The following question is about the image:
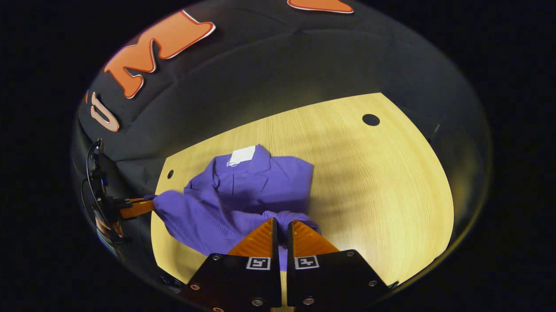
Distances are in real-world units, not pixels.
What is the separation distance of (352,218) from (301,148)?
0.23m

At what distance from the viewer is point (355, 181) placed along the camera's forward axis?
26.1cm

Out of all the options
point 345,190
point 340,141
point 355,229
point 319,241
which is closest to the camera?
point 319,241

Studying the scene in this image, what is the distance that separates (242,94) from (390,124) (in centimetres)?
43.6

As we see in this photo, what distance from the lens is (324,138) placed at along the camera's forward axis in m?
0.35

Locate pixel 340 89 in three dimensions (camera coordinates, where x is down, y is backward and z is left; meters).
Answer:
(-0.240, -0.372, -0.196)

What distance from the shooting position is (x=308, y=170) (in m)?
0.31

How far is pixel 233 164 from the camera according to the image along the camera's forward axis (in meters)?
0.39

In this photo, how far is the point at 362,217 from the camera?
211 millimetres

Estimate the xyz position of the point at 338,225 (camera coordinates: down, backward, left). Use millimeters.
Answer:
(148, -220, -115)

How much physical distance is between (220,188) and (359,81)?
0.56 metres

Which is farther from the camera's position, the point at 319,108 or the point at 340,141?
the point at 319,108

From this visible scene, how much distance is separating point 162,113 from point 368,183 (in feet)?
2.02

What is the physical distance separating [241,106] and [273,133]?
139 millimetres

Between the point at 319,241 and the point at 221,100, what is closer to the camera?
the point at 319,241

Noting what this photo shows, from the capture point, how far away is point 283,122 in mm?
442

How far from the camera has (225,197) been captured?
341 mm

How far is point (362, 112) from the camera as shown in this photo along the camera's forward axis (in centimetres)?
36.2

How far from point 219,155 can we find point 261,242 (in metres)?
0.42

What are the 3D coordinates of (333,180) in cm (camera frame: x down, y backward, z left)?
(5.8, -28.2, -11.7)

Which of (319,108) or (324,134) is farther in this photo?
(319,108)

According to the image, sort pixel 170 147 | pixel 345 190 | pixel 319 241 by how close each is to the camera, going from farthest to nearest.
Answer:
pixel 170 147
pixel 345 190
pixel 319 241

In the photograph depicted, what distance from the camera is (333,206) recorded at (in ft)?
0.81
